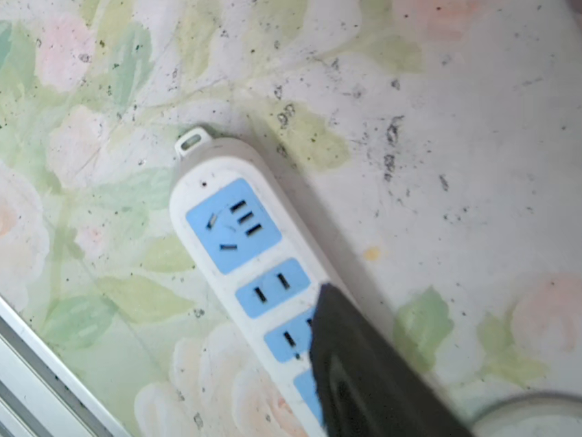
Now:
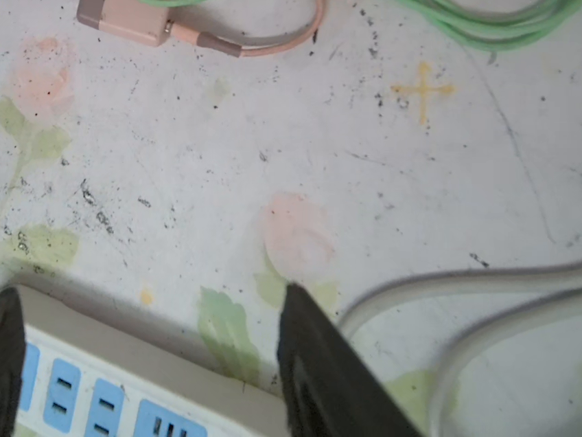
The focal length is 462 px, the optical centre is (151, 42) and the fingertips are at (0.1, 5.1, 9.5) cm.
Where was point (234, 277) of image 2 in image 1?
[468, 300]
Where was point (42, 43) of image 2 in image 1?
out of view
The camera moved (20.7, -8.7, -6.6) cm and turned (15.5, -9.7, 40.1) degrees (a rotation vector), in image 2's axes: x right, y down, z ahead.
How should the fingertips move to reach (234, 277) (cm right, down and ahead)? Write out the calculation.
Same point in image 1: (468, 300)
Lens distortion: small
Without the rotation = (468, 300) rotated by (-15.5, 9.7, -40.1) degrees = (838, 134)
Shift in x = 838 - 234 = 604 px
Pixels from centre = 838 - 151 = 687 px
Depth = (focal length × move right - pixels from centre × move ahead) / shift = (462 × 20.7 - 687 × (-6.6)) / 604 = (9563.4 - (-4534.2)) / 604 = 14097.6 / 604 = 23.3 cm
Right of the camera ≈ 4.2 cm
Down from the camera ≈ 11.0 cm
Offset = (right, down, depth) - fingertips = (4.2, 11.0, 23.3) - (0.1, 5.1, 9.5) = (4.1, 5.9, 13.8) cm
Between the fingers? no
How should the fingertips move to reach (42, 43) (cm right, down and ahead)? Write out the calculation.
Same point in image 1: out of view, so can't triangulate
Depth ≈ 27.2 cm
Right of the camera = (x - centre x) × depth / focal length = (42 - 151) × 27.2 / 462 = -6.4 cm
Down from the camera = (y - centre y) × depth / focal length = (43 - 42) × 27.2 / 462 = 0.1 cm
Offset = (right, down, depth) - fingertips = (-6.4, 0.1, 27.2) - (0.1, 5.1, 9.5) = (-6.5, -5.0, 17.7) cm
Between the fingers? no
